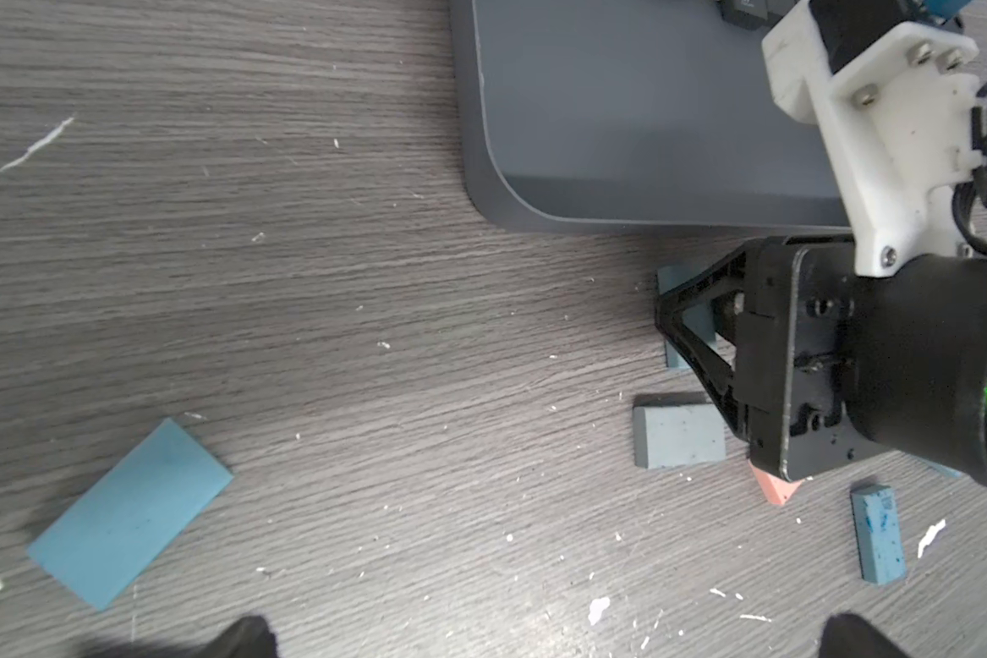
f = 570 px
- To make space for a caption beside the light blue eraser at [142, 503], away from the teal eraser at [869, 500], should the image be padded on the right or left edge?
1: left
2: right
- 1
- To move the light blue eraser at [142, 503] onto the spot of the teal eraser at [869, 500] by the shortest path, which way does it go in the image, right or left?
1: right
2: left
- 1
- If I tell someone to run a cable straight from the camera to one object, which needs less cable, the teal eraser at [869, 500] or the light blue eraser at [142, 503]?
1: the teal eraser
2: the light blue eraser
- 2
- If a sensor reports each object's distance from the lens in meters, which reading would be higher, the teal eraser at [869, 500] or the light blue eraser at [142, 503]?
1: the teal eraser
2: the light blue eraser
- 1
